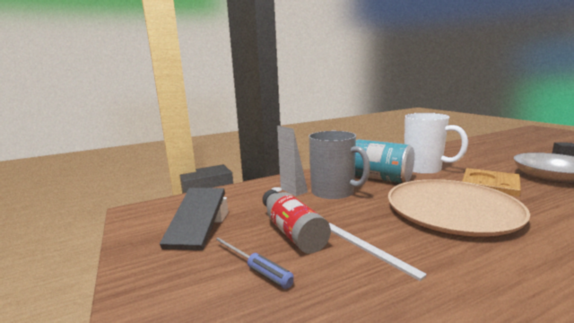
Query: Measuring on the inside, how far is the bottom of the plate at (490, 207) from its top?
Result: approx. 1.4 cm
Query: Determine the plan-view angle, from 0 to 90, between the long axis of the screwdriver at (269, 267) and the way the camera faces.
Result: approx. 45 degrees
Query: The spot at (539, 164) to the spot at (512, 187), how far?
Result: approx. 17.0 cm
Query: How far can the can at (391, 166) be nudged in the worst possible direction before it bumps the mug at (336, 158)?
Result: approx. 2.7 cm
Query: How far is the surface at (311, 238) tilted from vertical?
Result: approx. 0 degrees
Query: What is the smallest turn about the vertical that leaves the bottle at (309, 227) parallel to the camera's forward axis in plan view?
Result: approx. 26 degrees
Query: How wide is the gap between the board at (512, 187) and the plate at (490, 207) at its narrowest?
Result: approx. 1.4 cm
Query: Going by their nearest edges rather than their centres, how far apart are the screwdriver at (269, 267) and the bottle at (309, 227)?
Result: approx. 3.9 cm
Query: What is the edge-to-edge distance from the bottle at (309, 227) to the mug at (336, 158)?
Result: approx. 8.0 cm
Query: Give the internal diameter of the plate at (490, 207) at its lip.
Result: approx. 18.0 cm
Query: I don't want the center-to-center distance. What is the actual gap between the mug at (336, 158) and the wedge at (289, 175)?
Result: approx. 0.6 cm
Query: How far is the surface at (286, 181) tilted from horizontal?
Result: approx. 90 degrees
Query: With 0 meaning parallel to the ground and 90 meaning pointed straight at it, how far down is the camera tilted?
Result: approx. 17 degrees
